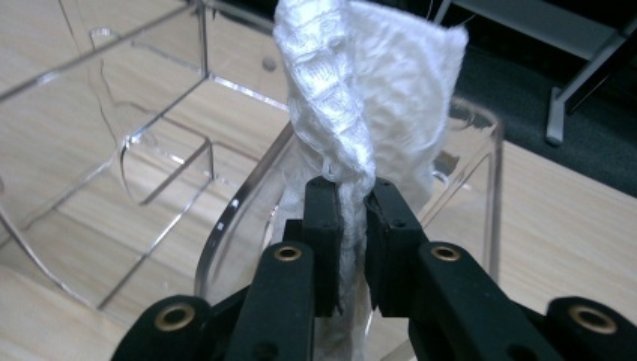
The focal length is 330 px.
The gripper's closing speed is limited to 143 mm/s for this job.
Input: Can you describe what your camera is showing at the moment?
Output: My black gripper is holding a bunched white textured cloth by a clear plastic container, with another clear plastic container to the left, on a light wood-look surface.
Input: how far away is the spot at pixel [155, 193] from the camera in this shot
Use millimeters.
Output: 252
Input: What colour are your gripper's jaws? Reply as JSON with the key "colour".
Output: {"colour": "black"}
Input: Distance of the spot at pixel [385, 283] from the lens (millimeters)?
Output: 76
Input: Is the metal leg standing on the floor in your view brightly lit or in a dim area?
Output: The metal leg stands in a dim area, over a dark floor.
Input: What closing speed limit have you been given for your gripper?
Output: 143 mm/s
